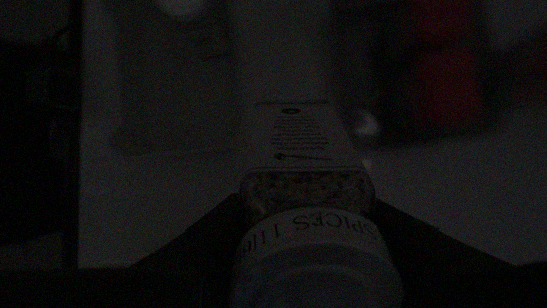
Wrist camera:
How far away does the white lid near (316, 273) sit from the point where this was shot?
73 millimeters
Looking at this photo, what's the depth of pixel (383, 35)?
358 millimeters
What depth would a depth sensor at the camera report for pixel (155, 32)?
381 millimeters
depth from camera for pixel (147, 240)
359 millimeters
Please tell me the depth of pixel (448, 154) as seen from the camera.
341 millimeters
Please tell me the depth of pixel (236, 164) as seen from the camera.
359 millimeters
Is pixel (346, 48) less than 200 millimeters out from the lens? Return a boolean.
false
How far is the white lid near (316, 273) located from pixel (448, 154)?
334 millimeters
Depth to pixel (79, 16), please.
391 millimeters
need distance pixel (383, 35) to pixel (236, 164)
242 millimeters
